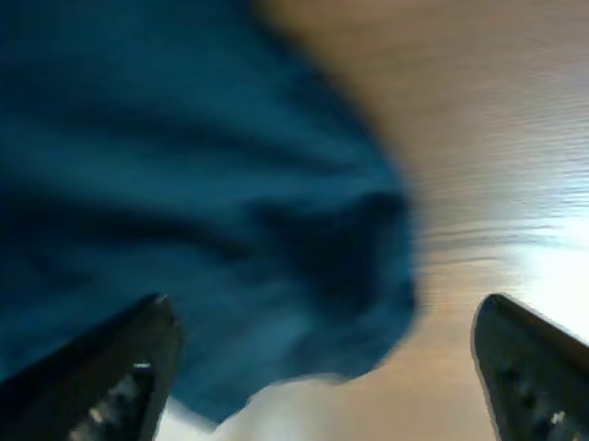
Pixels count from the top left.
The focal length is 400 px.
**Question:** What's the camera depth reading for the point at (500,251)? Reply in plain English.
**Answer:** The distance from the camera to the point at (500,251) is 0.211 metres.

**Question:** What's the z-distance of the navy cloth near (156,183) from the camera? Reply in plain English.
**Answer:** Along the camera's viewing axis, the navy cloth near (156,183) is 0.244 metres out.

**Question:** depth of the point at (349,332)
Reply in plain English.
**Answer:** The point at (349,332) sits 0.257 metres from the camera.

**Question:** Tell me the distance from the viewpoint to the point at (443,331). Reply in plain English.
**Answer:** As far as I can tell, the point at (443,331) is 0.245 metres from the camera.

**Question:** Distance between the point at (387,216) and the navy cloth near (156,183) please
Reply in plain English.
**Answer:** The real-world distance between the point at (387,216) and the navy cloth near (156,183) is approximately 0.137 metres.

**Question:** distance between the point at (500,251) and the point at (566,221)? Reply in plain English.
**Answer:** The point at (566,221) lies at a distance from the point at (500,251) of about 0.036 metres.

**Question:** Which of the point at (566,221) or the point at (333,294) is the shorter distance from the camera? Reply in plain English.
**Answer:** Comparing the point at (566,221) with the point at (333,294), the nearer to the camera is the point at (566,221).

